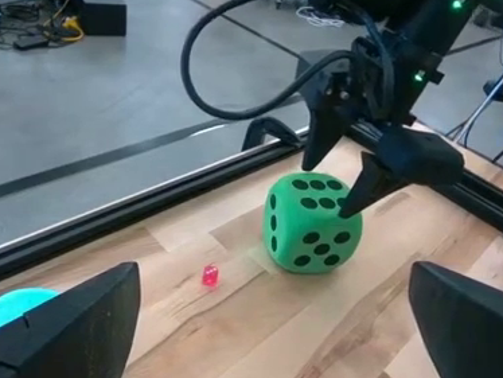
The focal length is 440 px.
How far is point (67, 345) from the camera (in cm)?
7.0
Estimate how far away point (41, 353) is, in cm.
6.3
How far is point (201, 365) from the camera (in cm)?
35.7
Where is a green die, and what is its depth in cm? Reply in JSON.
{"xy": [311, 238], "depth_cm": 42.5}
